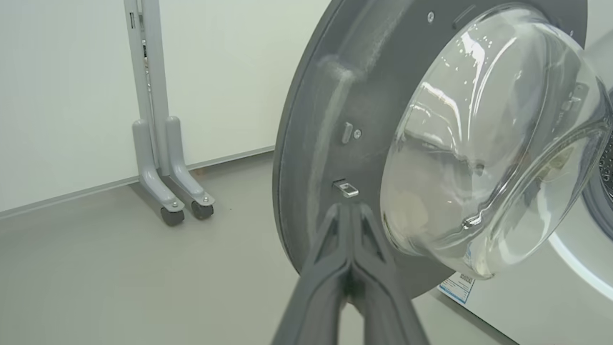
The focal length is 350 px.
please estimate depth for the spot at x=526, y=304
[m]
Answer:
It's 0.596 m away.
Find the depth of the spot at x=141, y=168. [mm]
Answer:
It's 1079 mm away.
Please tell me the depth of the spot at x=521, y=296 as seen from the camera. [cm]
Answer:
The depth is 59.8 cm.
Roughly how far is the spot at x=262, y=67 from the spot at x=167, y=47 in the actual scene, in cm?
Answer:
Roughly 26.7 cm in a straight line.
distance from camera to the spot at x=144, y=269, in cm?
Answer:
I'd say 82.7 cm.
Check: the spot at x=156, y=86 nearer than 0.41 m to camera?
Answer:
No.
